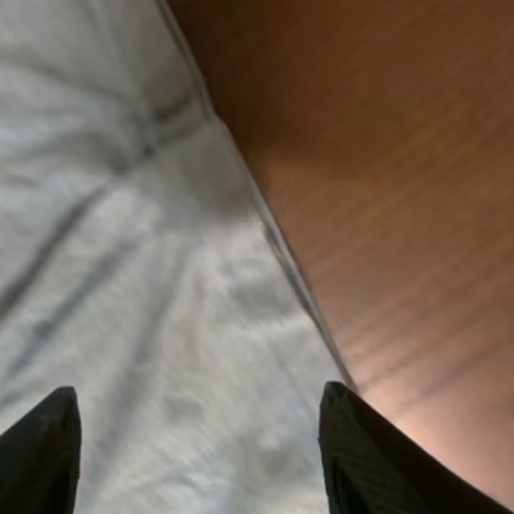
**Question:** In this wrist-cam shot, is the thin fabric at (0, 248) on the left or the right side of the fingers?
**Answer:** left

**Question:** What is the forward (approach-axis) distance from the jaw tips to the thin fabric at (0, 248)? Answer in cm. No need to be exact.
**Answer:** about 9 centimetres

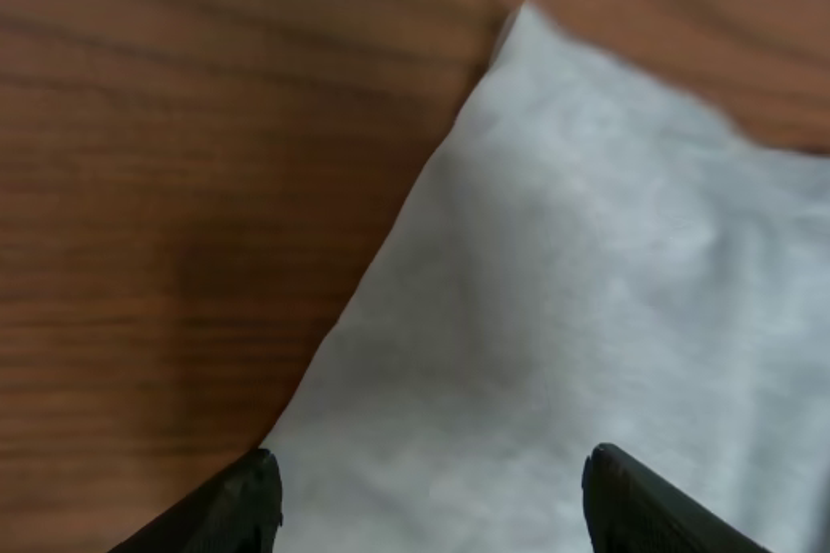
**Question:** In this wrist-cam shot, is the fabric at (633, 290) on the left or the right side of the fingers?
**Answer:** right

**Question:** What is the forward (approach-axis) distance from the jaw tips to the fabric? Answer in cm. No need to be exact.
**Answer:** about 7 centimetres

